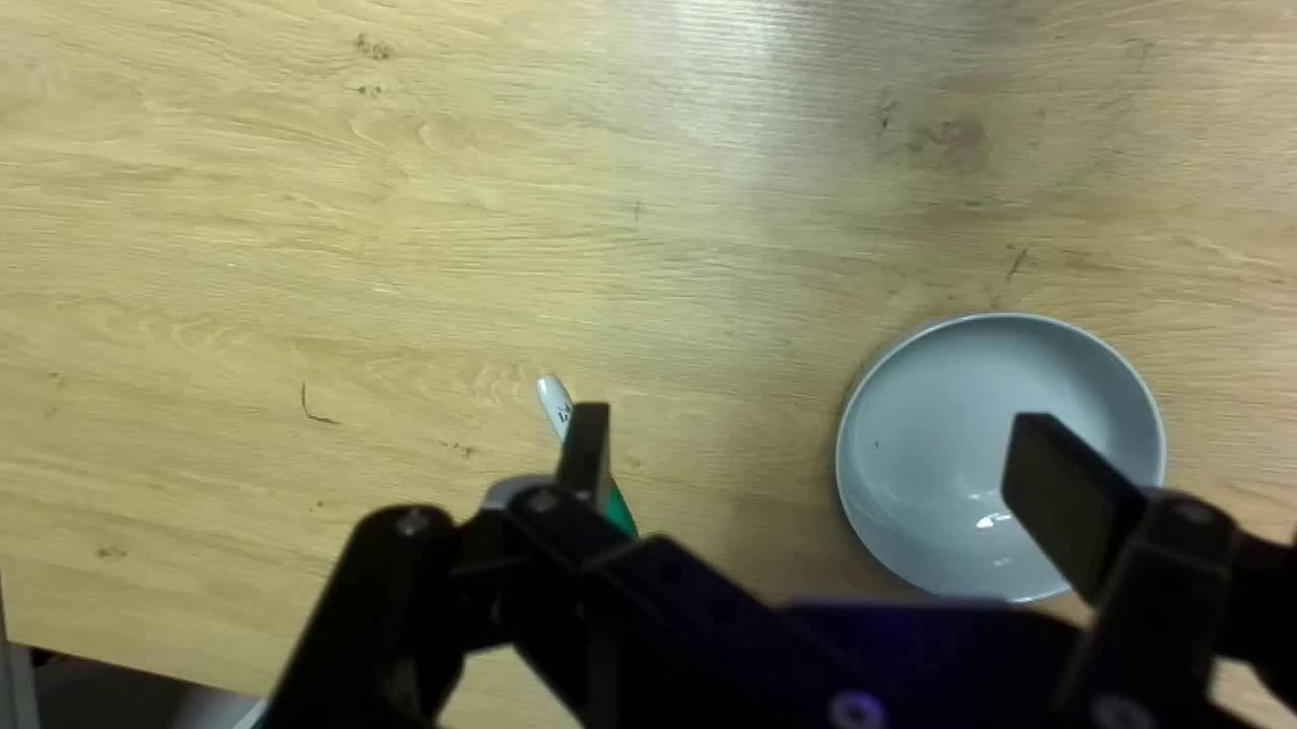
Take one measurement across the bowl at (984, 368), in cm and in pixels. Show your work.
True size ≈ 18.1 cm
Opposite edges: (886, 565), (1096, 337)
Apparent size = √((1096 − 886)² + (565 − 337)²) = 310 px
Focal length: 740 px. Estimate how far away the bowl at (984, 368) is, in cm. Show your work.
Distance from the camera = focal length × true size / apparent size = 740 × 18.1 / 310 = 43.2 cm
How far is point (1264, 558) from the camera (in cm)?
11.2
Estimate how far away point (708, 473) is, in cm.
52.8
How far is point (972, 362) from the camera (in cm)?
47.4
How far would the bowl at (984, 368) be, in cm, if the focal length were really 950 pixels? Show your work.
Distance from the camera = focal length × true size / apparent size = 950 × 18.1 / 310 = 55.5 cm
